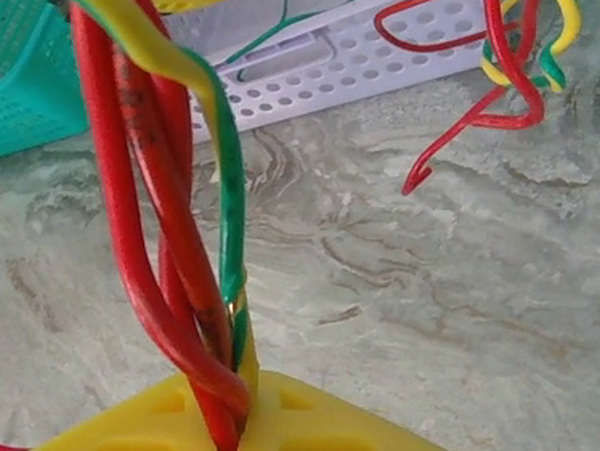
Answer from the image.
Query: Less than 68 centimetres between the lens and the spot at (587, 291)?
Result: Yes.
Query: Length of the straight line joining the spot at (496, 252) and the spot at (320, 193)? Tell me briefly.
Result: It's about 11.3 centimetres.
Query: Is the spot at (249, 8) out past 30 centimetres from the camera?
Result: Yes.
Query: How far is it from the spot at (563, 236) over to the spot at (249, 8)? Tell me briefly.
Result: Just about 32.5 centimetres.
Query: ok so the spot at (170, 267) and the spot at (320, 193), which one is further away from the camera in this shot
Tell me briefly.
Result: The spot at (320, 193) is deeper.
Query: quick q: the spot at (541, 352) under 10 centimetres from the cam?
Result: No.
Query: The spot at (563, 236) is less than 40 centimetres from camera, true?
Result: Yes.
